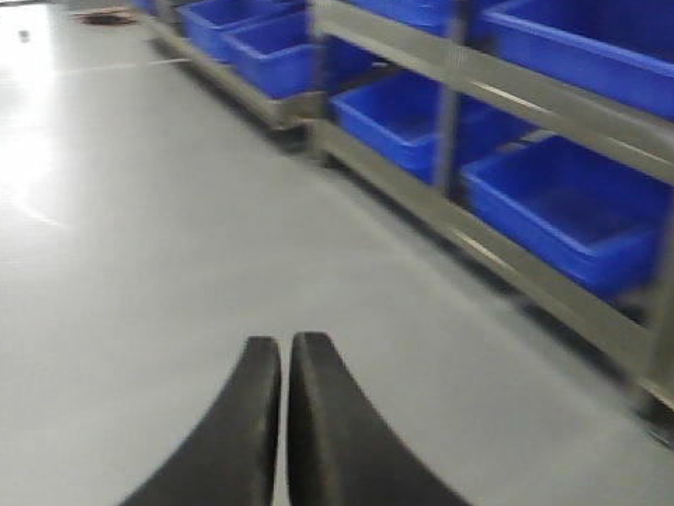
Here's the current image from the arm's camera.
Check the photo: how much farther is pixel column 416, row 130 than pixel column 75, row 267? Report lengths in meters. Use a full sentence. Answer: The offset in depth of pixel column 416, row 130 relative to pixel column 75, row 267 is 0.34 m.
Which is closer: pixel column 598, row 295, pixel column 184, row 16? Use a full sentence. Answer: Of pixel column 598, row 295 and pixel column 184, row 16, nearest the camera position is pixel column 598, row 295.
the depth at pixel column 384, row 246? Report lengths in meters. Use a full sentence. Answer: The distance between the lens and pixel column 384, row 246 is 1.95 m.
